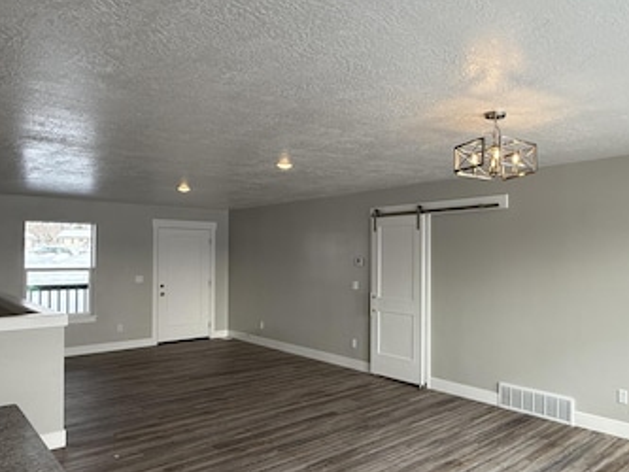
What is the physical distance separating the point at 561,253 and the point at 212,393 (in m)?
4.06

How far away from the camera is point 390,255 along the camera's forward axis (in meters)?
5.99

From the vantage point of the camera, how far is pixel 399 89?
243 cm

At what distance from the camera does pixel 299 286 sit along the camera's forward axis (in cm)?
769

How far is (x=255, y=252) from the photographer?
28.6 ft

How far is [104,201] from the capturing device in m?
8.36

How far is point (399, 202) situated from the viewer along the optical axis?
19.4ft

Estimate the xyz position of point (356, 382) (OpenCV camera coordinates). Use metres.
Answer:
(0.57, 1.81, 5.94)

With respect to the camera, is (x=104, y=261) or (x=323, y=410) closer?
(x=323, y=410)

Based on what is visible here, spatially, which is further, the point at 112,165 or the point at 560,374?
the point at 112,165

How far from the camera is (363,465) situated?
3551mm

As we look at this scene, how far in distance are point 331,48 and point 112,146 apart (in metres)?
2.65

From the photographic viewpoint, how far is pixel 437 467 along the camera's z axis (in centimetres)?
341

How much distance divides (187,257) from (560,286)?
6.66m

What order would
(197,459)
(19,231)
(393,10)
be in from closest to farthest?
(393,10), (197,459), (19,231)

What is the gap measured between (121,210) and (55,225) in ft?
2.94

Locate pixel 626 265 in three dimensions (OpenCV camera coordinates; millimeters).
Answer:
(2640, 247, 3652)

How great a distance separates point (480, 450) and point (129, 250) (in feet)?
22.0

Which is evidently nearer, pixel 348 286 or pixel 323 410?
pixel 323 410

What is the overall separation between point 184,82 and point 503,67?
4.96 ft

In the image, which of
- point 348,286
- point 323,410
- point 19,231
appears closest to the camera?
point 323,410

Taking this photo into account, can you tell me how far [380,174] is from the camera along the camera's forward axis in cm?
515

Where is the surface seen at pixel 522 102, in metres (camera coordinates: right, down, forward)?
(1.14, -0.72, 2.49)
